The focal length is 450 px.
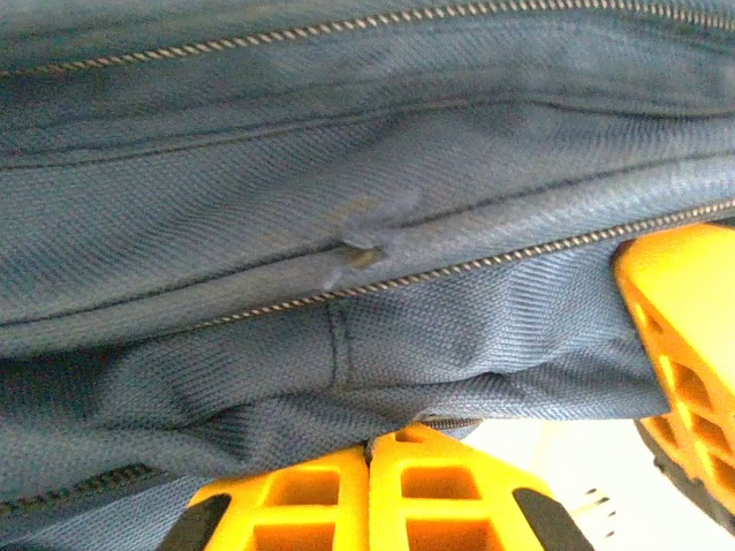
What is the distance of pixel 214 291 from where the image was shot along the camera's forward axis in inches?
2.94

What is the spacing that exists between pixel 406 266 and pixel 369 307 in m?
0.011

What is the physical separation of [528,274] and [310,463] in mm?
50

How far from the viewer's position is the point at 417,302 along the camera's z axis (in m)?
0.083

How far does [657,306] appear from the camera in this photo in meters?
0.074

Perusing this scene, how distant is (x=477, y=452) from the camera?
73mm

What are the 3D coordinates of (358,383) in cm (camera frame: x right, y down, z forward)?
(-0.2, 1.9, 8.0)

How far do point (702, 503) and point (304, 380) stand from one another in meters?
0.088

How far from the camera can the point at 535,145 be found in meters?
0.079

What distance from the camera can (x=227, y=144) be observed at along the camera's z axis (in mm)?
79

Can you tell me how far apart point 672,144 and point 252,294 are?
0.246 feet

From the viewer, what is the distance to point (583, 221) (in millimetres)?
76

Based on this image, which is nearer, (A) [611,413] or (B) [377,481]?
(B) [377,481]

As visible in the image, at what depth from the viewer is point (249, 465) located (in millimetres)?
69

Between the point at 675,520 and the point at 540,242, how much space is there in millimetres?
759

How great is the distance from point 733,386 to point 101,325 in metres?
0.097

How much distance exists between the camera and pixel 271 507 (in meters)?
0.060

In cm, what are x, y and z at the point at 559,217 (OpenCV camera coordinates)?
(3.2, -1.0, 7.6)

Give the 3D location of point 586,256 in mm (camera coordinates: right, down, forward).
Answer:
(42, -4, 86)
